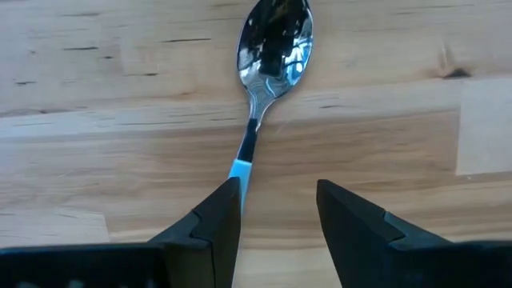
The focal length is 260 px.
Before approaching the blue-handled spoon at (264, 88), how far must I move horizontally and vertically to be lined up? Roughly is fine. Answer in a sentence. Lining the jaws up with the blue-handled spoon at (264, 88) requires a translation of 1 centimetre left and 4 centimetres up.
